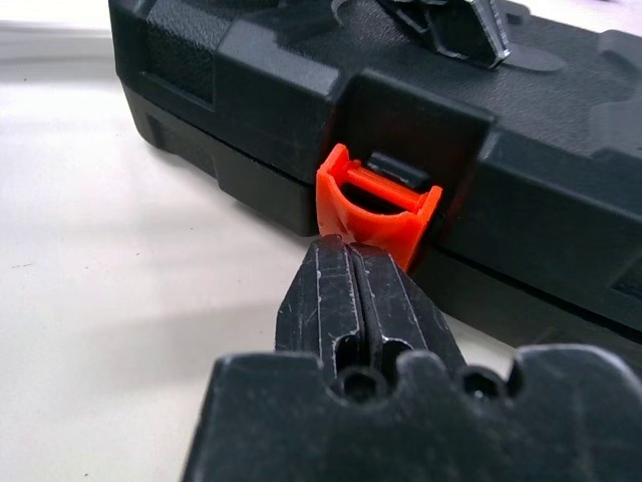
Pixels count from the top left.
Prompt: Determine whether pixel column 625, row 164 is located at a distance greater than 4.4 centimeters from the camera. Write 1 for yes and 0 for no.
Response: 1

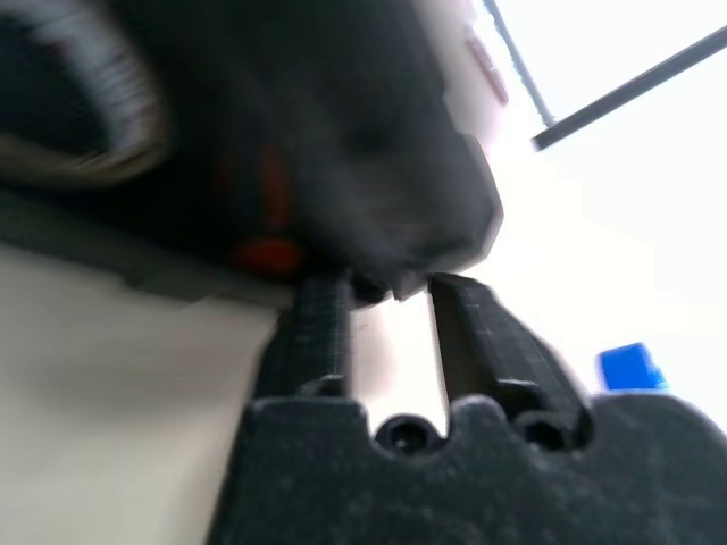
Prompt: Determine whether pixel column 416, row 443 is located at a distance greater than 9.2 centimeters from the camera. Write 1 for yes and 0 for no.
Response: 0

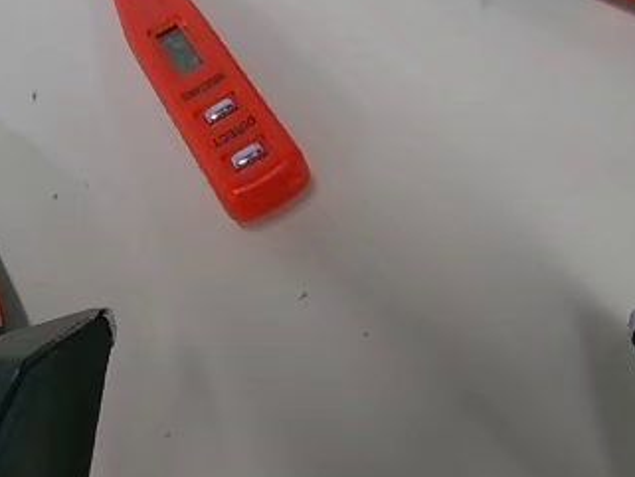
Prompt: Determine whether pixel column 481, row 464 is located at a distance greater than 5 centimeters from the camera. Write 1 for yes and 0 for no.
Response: 1

